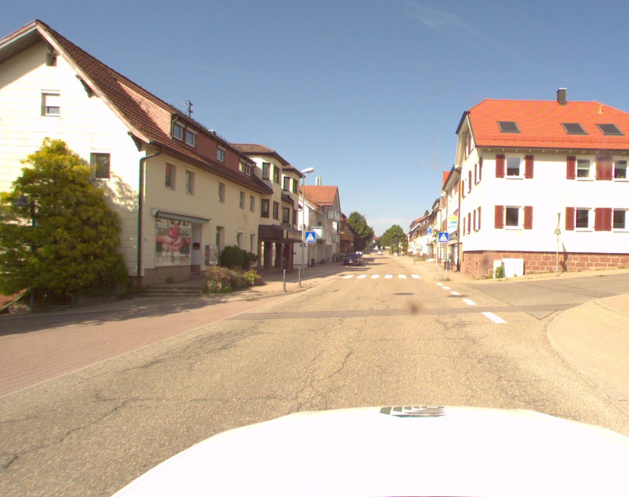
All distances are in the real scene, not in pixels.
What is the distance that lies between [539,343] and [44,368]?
23.8 feet

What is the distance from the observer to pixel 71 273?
55.9ft

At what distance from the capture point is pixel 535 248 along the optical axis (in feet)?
65.8

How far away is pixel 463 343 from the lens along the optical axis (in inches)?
243

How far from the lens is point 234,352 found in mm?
6722

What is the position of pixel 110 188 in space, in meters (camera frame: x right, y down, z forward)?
(-7.86, -2.38, 18.44)

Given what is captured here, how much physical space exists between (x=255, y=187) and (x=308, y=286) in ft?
34.2

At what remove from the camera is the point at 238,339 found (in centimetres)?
788

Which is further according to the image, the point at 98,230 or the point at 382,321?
the point at 98,230

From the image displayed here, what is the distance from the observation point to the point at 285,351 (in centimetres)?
650

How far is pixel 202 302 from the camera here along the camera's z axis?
15.4m

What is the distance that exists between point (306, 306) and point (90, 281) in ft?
31.6

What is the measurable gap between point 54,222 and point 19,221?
5.81ft

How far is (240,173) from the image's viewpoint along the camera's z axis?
93.9 feet

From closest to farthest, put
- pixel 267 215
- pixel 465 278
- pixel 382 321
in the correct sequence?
pixel 382 321 < pixel 465 278 < pixel 267 215

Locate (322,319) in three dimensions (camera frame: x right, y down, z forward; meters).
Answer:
(0.26, 1.68, 9.57)

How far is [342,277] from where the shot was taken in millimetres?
28013

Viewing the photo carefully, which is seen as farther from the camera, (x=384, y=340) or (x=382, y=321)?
(x=382, y=321)

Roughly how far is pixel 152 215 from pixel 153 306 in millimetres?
4866

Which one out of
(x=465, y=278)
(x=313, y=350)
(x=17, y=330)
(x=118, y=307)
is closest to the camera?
(x=313, y=350)

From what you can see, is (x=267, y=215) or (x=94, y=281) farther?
(x=267, y=215)

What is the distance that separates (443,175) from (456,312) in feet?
126

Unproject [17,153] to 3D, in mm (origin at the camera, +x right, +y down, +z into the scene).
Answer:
(-11512, -3771, 19363)
